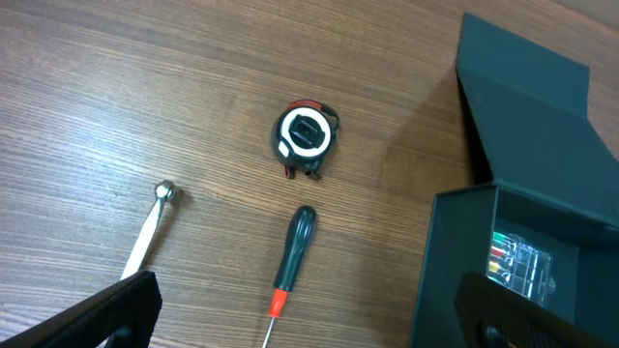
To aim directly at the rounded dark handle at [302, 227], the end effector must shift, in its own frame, down.
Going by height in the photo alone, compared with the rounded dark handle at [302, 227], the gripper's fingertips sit lower.
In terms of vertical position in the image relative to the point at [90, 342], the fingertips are further up.
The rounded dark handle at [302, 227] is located 183 millimetres from the end effector's fingertips.
